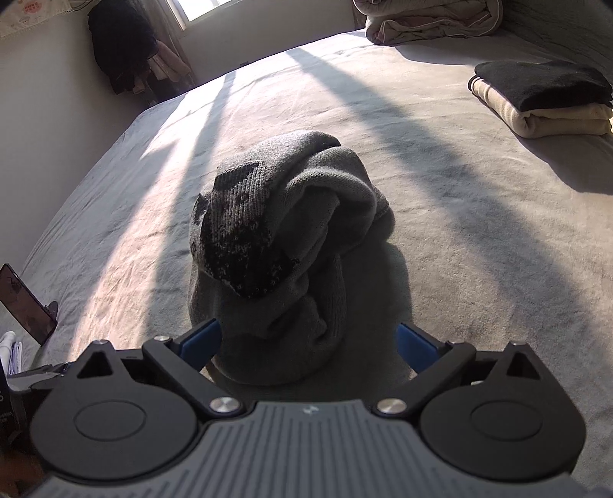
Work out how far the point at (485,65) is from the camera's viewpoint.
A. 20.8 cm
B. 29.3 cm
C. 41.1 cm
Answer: B
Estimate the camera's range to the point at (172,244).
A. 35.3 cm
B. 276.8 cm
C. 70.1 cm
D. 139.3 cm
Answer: A
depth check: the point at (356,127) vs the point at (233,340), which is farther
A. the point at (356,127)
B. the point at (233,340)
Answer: A
